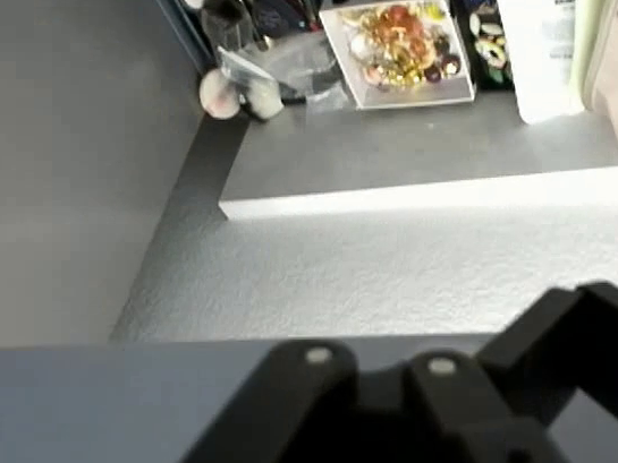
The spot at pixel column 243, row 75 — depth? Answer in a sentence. Measured from the camera, the spot at pixel column 243, row 75 is 76.6 cm away.
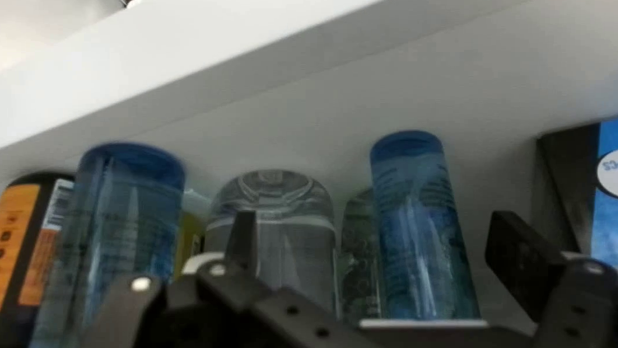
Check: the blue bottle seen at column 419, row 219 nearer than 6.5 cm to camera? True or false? False.
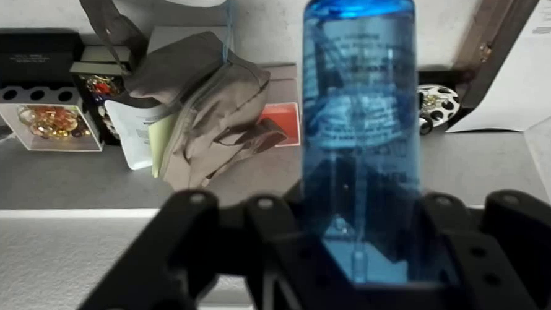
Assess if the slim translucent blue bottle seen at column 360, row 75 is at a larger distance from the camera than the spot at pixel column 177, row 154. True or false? False.
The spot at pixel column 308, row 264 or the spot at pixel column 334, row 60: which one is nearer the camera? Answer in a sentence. Checking the spot at pixel column 308, row 264 against the spot at pixel column 334, row 60, the one with less depth is the spot at pixel column 308, row 264.
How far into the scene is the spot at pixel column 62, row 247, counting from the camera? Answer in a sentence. In camera coordinates, the spot at pixel column 62, row 247 has a depth of 58.6 cm.
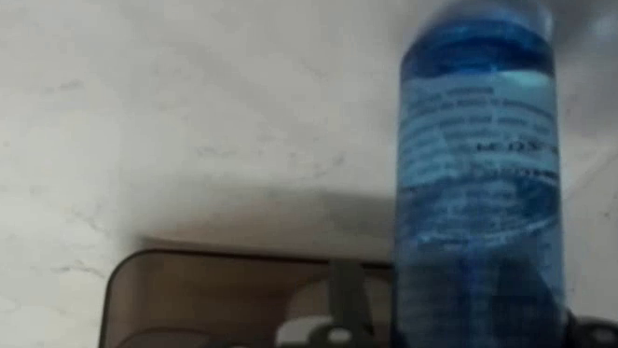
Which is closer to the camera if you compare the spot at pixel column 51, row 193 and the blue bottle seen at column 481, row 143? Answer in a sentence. Of the spot at pixel column 51, row 193 and the blue bottle seen at column 481, row 143, the one in front from the camera's view is the blue bottle seen at column 481, row 143.
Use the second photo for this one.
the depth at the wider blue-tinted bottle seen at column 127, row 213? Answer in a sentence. In camera coordinates, the wider blue-tinted bottle seen at column 127, row 213 has a depth of 16.7 cm.
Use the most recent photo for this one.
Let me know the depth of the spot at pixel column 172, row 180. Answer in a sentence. The estimated depth of the spot at pixel column 172, row 180 from the camera is 18.1 cm.
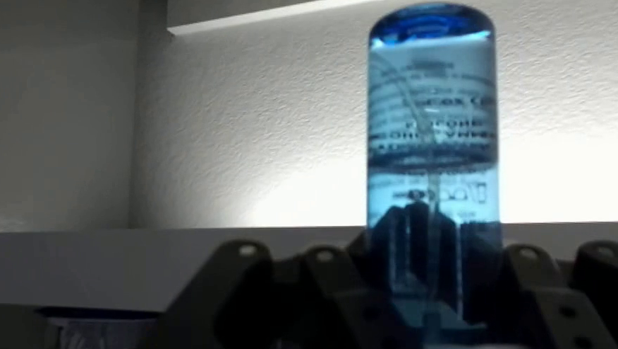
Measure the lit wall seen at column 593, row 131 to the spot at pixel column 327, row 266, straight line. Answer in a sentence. The straight-line distance between the lit wall seen at column 593, row 131 and the spot at pixel column 327, row 266 is 54.0 cm.
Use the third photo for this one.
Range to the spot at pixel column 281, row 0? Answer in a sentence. The scene depth at the spot at pixel column 281, row 0 is 49.2 cm.
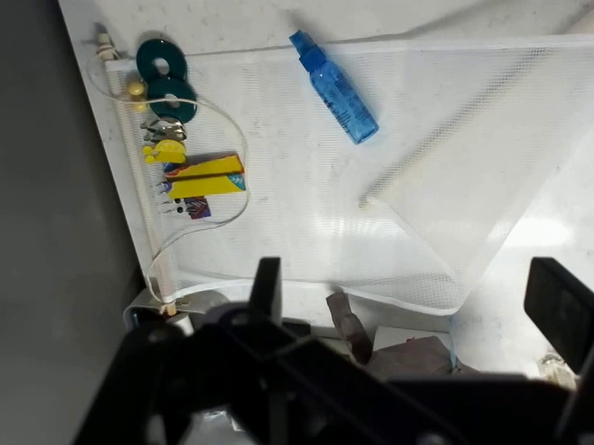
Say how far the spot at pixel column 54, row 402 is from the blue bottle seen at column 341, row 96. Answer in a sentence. Going straight from the spot at pixel column 54, row 402 to the blue bottle seen at column 341, row 96 covers 48.4 cm.
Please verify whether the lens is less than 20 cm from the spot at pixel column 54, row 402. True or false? False.
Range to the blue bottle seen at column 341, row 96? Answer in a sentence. The distance between the lens and the blue bottle seen at column 341, row 96 is 44.8 cm.
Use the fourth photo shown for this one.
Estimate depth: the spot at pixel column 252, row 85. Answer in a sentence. The distance from the camera to the spot at pixel column 252, row 85 is 15.3 cm.
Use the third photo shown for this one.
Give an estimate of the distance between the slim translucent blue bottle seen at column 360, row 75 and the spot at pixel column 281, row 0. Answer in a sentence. A straight line from the slim translucent blue bottle seen at column 360, row 75 to the spot at pixel column 281, row 0 would be 39.2 cm long.
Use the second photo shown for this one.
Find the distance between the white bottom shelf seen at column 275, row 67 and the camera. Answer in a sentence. The distance between the lens and the white bottom shelf seen at column 275, row 67 is 14.5 cm.
